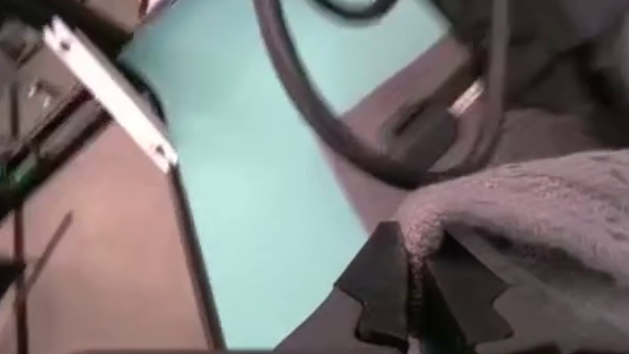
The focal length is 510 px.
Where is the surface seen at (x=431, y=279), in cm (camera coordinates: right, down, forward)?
(1.8, 1.6, 7.8)

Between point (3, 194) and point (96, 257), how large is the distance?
1.361 meters

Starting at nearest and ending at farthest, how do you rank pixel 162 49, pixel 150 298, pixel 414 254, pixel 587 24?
pixel 414 254
pixel 587 24
pixel 162 49
pixel 150 298

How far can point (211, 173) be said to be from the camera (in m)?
0.429

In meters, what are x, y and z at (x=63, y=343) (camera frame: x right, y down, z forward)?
(-0.840, 0.560, 1.781)

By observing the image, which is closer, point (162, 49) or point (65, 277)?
point (162, 49)

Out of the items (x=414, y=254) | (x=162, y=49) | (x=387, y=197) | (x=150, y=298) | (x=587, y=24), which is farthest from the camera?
(x=150, y=298)

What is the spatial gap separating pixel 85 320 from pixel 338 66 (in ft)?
5.470

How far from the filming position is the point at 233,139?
428 mm

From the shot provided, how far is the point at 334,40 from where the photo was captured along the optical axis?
0.398 meters

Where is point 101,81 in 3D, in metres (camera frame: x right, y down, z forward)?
(-0.183, -0.083, 0.448)

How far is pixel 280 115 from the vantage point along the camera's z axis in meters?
0.405

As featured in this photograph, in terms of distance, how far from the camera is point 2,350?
1.982 metres

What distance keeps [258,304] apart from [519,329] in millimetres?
317

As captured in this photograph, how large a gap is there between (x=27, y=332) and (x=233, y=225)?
1.885 meters

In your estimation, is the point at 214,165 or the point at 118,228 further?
the point at 118,228

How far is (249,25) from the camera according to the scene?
45.5 centimetres

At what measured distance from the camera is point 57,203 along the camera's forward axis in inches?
82.57

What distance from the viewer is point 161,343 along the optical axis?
4.971 ft

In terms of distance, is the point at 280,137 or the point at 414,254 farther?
the point at 280,137

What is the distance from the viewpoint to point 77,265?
1.883m

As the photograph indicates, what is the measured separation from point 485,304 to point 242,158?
35.7 centimetres

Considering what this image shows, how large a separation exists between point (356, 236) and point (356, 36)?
15.5 centimetres
